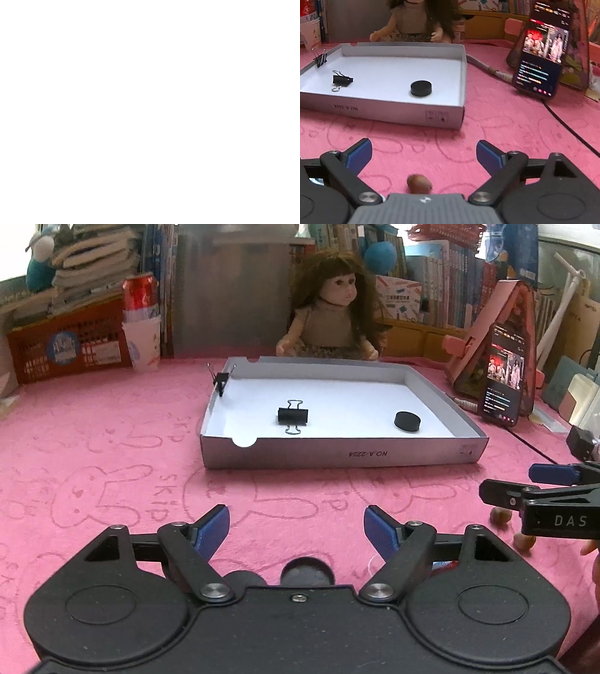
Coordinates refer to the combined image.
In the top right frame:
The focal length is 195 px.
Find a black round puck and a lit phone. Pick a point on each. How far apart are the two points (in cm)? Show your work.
Black round puck: at (420, 88), depth ≈ 30.1 cm
Lit phone: at (542, 49), depth ≈ 27.5 cm
Difference across the image ≈ 21.2 cm
Depth difference = 30.1 - 27.5 = 2.6 cm
Total distance = sqrt(difference across the image^2 + depth difference^2) = sqrt(21.2^2 + 2.6^2) = 21.4 cm
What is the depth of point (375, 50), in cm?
44.2
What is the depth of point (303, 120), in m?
0.248
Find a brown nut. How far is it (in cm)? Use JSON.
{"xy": [419, 185], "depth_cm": 15.7}
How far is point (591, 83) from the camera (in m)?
0.315
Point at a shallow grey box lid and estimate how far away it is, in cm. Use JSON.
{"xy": [376, 108], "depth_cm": 23.7}
